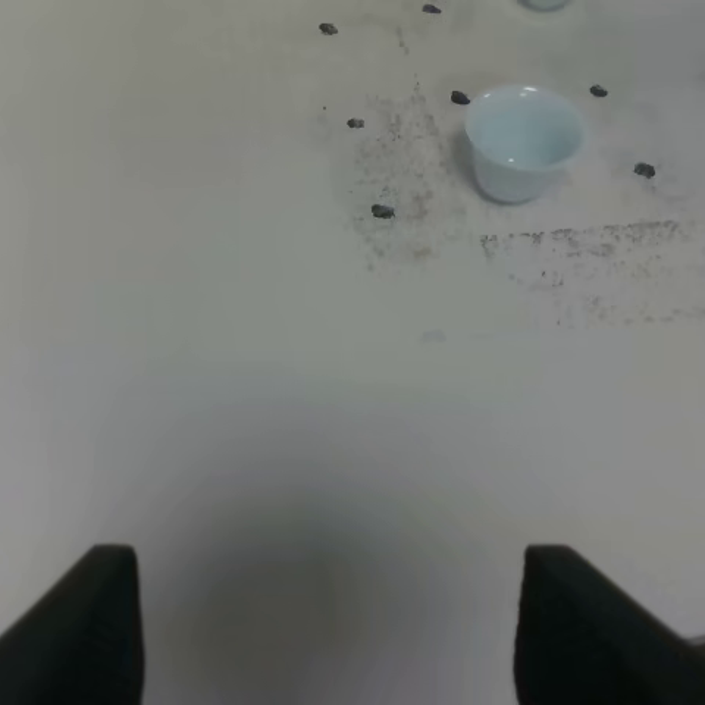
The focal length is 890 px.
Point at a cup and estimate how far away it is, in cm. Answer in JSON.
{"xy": [526, 131], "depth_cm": 44.2}
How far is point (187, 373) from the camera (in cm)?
38.6
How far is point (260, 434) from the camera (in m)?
0.37
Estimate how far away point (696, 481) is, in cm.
36.6
